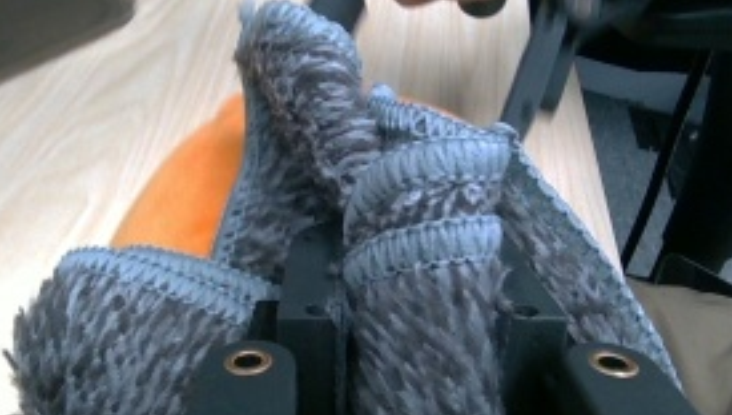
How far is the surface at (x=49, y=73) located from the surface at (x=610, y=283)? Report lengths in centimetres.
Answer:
29.3 centimetres
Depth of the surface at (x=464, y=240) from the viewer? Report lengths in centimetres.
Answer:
8.0 centimetres
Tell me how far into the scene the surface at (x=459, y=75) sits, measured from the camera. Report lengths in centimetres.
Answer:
33.9 centimetres
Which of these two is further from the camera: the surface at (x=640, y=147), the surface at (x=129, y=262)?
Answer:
the surface at (x=640, y=147)
